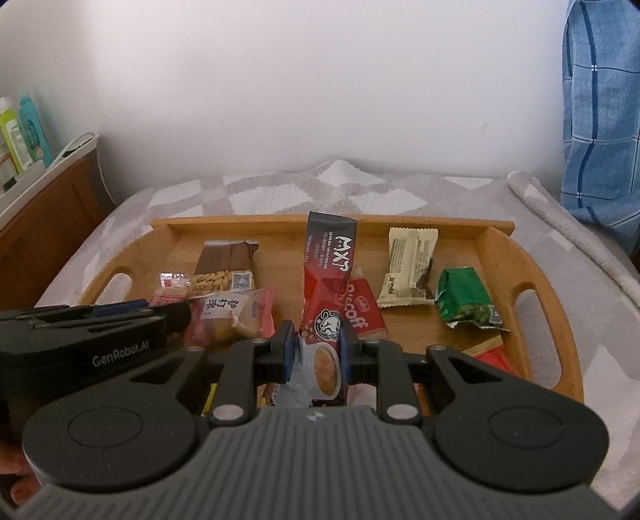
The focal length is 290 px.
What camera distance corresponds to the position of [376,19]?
294 mm

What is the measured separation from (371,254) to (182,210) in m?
0.268

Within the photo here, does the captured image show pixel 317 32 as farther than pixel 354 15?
Yes

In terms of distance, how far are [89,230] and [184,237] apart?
12.76 inches

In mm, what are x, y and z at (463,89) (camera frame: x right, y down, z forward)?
(205, -231, 333)

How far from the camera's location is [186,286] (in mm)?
223

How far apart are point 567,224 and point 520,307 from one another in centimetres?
17.9

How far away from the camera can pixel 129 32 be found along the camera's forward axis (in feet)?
1.040

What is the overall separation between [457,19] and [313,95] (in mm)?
236

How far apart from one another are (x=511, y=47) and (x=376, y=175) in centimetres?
28.8

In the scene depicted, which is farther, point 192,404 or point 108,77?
point 108,77

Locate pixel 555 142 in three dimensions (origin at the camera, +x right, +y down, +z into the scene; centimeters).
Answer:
(37.8, -17.8, 33.4)

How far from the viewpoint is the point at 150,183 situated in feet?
1.718

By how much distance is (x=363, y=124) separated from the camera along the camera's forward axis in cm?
40.3

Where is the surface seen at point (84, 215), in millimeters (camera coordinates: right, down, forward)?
(-434, -74, 432)

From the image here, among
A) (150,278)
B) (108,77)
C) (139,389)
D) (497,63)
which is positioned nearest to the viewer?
(139,389)

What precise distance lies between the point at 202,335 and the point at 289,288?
0.259 feet

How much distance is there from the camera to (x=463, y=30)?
274mm

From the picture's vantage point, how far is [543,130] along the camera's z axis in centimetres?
33.1

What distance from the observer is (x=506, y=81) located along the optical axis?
0.997 feet

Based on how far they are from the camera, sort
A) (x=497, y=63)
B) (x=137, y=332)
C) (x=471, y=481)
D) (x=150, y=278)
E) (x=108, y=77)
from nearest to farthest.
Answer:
1. (x=471, y=481)
2. (x=137, y=332)
3. (x=150, y=278)
4. (x=497, y=63)
5. (x=108, y=77)

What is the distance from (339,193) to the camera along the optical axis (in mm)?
350

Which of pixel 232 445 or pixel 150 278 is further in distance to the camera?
pixel 150 278
